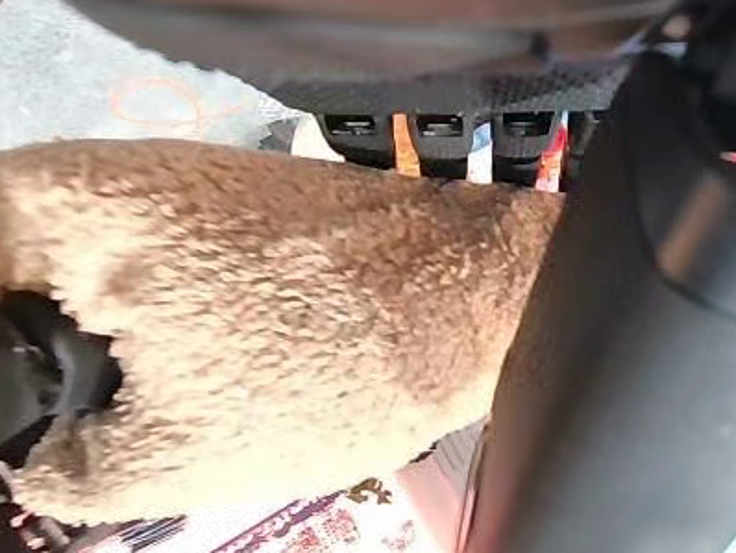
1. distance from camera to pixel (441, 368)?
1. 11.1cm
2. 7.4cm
1
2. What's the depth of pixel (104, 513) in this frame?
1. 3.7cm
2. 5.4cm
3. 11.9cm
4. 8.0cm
3
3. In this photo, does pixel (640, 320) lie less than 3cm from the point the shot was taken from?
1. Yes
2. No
2
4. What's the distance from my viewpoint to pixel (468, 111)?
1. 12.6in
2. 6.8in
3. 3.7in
3
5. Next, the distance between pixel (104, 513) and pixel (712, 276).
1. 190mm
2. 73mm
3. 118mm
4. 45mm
3
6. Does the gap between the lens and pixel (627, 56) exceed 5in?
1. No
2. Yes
1
